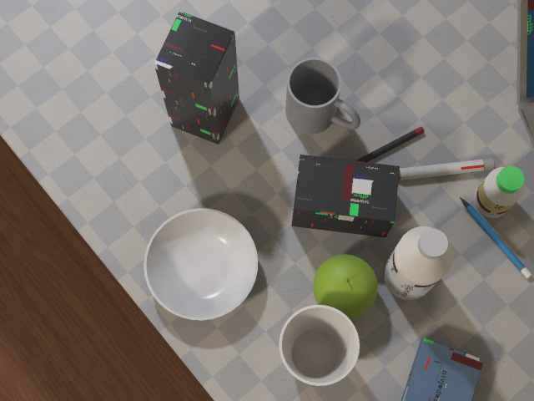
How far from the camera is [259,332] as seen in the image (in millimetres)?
1095

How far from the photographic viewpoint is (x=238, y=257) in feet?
3.644

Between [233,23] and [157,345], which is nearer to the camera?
[233,23]

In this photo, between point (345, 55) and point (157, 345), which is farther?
point (157, 345)

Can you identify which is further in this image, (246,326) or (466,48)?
(466,48)

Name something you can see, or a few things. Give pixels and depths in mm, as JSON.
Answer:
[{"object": "mug", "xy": [316, 90], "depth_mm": 1179}, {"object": "marker", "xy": [446, 169], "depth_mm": 1138}]

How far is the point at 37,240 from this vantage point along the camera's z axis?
1835 millimetres

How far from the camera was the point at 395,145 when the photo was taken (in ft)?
3.787

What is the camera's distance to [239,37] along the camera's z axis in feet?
3.950

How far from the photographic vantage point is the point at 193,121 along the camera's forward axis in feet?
3.656

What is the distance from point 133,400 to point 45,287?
29.0 cm

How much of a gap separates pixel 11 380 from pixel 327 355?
899mm

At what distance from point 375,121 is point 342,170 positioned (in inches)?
5.22

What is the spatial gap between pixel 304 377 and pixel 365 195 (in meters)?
0.223

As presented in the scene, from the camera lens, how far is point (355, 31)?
1.207 metres

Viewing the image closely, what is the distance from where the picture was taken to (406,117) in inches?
46.18

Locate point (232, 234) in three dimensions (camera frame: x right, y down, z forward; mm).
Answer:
(-43, 42, 1111)

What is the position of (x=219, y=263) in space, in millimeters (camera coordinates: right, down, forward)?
(-58, 78, 1114)
